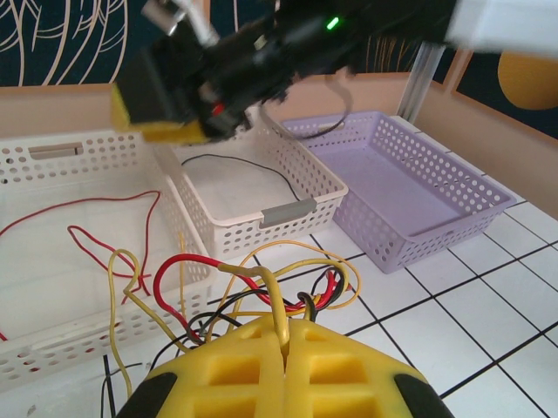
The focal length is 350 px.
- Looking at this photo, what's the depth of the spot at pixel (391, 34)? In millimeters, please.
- 227 mm
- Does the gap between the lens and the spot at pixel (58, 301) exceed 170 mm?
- Yes
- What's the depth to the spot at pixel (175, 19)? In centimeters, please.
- 27.6 cm
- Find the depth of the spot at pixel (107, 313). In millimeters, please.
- 302 mm
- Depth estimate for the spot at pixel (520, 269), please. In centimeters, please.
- 53.5 cm
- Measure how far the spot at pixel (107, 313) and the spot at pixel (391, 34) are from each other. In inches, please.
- 12.4 in
